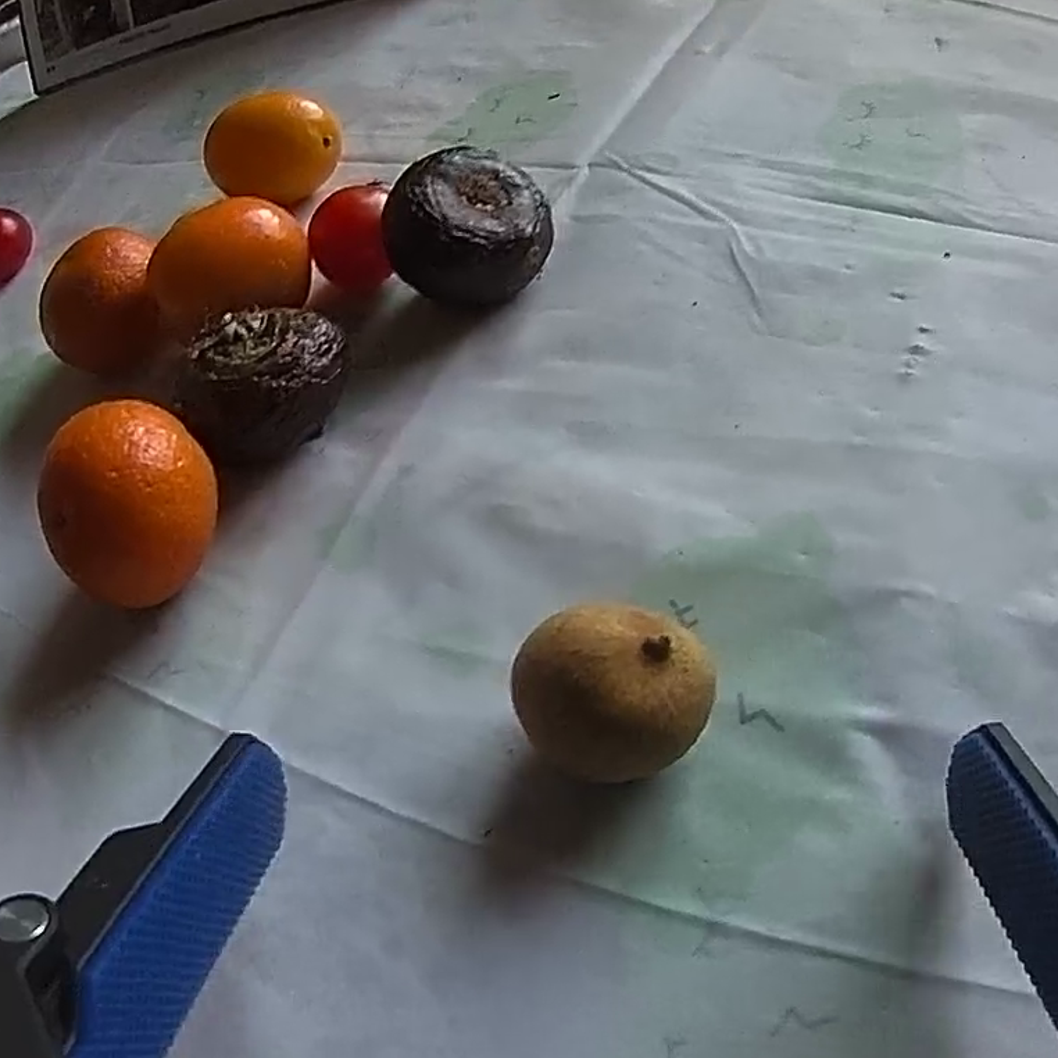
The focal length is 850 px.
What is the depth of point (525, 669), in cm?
11.7
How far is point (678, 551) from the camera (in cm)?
14.7
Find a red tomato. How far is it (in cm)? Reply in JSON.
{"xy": [349, 222], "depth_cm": 19.4}
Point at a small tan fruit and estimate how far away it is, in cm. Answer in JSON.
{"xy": [611, 686], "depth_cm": 11.0}
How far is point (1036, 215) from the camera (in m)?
0.201
